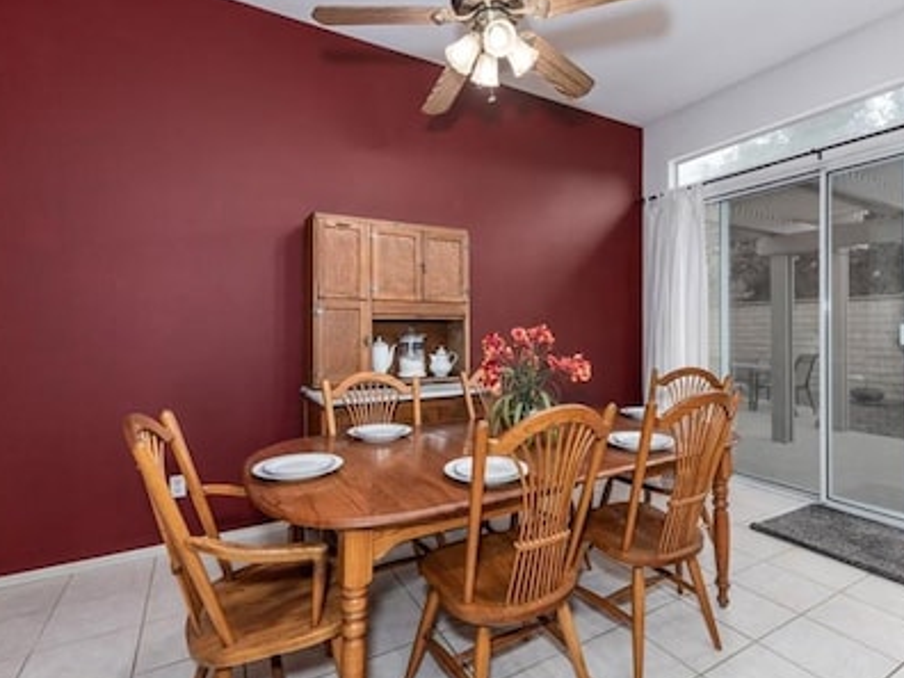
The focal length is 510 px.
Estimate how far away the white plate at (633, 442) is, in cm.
208.4
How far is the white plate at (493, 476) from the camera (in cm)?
160.5
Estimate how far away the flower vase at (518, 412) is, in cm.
201.8
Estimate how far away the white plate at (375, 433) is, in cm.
221.7
